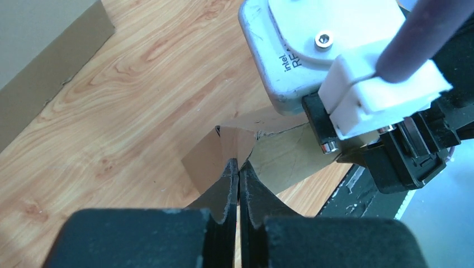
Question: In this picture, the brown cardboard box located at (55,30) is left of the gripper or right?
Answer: left

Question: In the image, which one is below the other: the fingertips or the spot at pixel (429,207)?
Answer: the spot at pixel (429,207)

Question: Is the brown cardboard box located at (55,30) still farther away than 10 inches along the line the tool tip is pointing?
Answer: no

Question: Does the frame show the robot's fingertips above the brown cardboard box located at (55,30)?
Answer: no

